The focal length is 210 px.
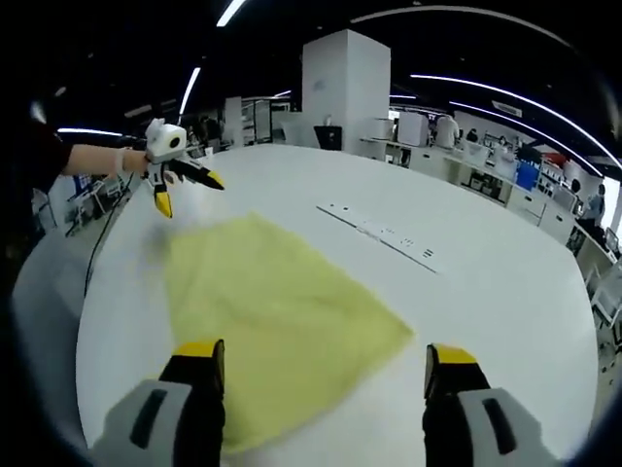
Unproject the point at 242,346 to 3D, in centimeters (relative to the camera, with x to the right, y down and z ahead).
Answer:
(-7.6, 9.5, 17.0)

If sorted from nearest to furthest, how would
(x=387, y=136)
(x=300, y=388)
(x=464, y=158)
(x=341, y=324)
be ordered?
(x=300, y=388) → (x=341, y=324) → (x=464, y=158) → (x=387, y=136)

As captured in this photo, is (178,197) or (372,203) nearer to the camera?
(372,203)

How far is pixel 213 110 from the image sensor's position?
4.14m

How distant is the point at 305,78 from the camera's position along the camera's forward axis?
2.46 meters

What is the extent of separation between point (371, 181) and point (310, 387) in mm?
613

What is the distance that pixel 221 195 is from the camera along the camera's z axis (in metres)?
0.53

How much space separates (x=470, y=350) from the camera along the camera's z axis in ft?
0.53

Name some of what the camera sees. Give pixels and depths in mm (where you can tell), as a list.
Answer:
- white pillar [345,88]: 2086 mm
- dark cable [97,243]
- strip [383,233]: 354 mm

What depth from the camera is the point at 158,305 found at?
0.668ft

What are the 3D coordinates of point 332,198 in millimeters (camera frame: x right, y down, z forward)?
(26, -117, 486)

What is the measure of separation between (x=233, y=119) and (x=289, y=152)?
17.223ft

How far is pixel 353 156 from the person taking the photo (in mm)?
1025

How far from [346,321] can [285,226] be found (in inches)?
8.99

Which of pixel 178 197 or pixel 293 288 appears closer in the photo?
pixel 293 288

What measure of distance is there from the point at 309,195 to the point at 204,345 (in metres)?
0.46

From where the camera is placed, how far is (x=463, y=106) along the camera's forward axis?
3.83 meters

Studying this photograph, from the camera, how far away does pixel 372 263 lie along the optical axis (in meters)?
0.29
